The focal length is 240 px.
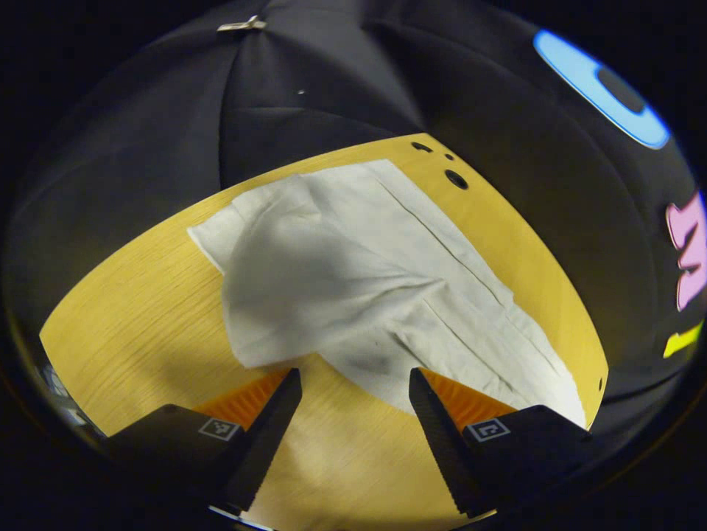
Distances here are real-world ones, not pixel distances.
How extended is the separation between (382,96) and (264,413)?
61.2cm

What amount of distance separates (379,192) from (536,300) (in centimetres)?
31.4

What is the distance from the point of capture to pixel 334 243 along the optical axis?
0.20m

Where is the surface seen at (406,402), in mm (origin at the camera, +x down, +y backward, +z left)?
(118, -149, -40)

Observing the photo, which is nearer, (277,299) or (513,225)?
(277,299)

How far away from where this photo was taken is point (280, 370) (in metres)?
0.14

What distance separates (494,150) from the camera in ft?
1.23

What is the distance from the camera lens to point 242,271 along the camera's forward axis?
158mm

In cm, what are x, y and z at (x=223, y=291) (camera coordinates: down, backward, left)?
(2.0, -14.6, 9.1)

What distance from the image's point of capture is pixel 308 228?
194mm

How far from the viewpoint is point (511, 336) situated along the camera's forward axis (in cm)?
22.7

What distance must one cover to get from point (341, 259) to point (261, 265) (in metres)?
0.06

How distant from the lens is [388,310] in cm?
18.0

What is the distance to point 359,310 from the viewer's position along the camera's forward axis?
172 mm

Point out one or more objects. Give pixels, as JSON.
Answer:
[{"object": "wooden table", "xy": [129, 324]}]

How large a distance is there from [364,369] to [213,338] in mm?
107

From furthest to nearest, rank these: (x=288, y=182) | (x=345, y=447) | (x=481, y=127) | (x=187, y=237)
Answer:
(x=481, y=127) → (x=288, y=182) → (x=187, y=237) → (x=345, y=447)

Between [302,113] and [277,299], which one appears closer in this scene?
[277,299]
